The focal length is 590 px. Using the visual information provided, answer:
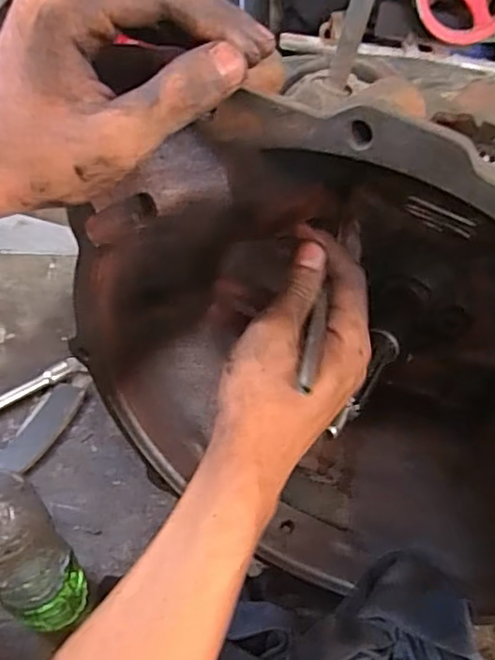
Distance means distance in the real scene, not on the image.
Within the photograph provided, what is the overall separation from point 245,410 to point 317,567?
0.245 meters

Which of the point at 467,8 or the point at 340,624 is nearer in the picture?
the point at 340,624

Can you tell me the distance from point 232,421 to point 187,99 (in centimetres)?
14.1

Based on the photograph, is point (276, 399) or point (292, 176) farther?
point (292, 176)

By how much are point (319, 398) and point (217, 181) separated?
158 millimetres

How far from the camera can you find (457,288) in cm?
42.7

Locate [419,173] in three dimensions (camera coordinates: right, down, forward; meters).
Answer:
(0.068, -0.060, 0.234)

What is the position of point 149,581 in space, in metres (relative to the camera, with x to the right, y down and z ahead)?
(-0.042, 0.110, 0.250)

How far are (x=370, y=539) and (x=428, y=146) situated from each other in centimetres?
34.2

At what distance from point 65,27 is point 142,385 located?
0.904 ft

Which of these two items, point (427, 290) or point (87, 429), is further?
point (87, 429)

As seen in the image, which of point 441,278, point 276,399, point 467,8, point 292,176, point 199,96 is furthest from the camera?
point 467,8

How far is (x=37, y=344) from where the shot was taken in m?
0.786

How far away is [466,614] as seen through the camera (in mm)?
374

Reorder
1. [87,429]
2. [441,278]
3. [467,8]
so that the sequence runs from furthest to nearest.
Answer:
[467,8] → [87,429] → [441,278]

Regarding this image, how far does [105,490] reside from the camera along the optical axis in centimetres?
63.0

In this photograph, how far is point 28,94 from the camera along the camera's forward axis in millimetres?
243

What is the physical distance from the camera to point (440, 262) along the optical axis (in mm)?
419

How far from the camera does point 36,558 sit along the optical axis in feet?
1.497

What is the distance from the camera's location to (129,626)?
0.772 feet

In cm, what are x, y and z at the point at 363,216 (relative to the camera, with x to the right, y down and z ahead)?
(8.0, -7.7, 41.1)

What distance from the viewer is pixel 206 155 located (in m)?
0.366

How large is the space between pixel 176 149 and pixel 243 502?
20.8cm
